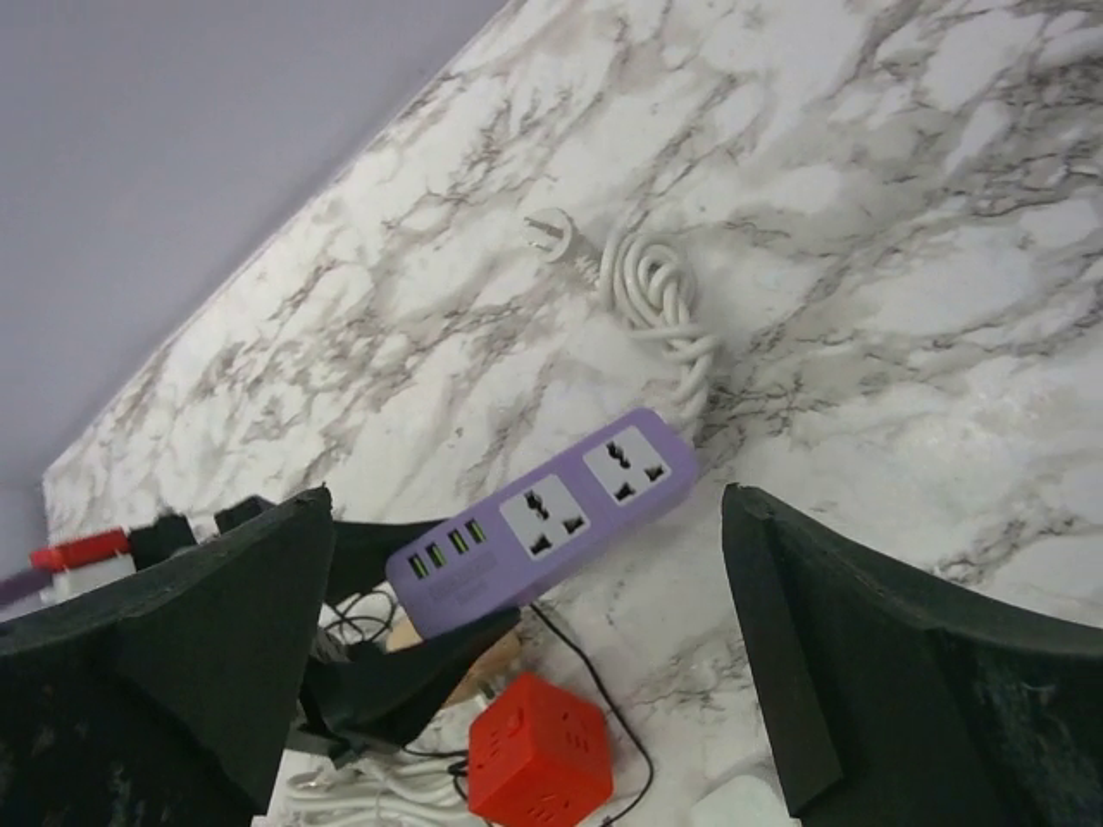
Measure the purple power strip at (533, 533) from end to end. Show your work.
Real span ≈ 15.8 cm
Endpoints: (406, 609), (685, 444)
Span in pixels = √((685 − 406)² + (609 − 444)²) = 324 px
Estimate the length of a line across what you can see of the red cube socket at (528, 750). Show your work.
Real span ≈ 8.1 cm
Endpoints: (469, 750), (609, 750)
Span in pixels = 609 − 469 = 140 px
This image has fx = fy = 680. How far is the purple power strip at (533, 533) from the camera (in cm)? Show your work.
Distance = focal length × real span / span in pixels = 680 × 15.8 / 324 = 33.2 cm
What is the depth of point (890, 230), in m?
0.365
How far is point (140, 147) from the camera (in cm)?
53.9
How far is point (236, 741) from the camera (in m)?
0.103
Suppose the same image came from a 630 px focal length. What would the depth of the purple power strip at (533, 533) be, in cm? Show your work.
Distance = focal length × real span / span in pixels = 630 × 15.8 / 324 = 30.7 cm
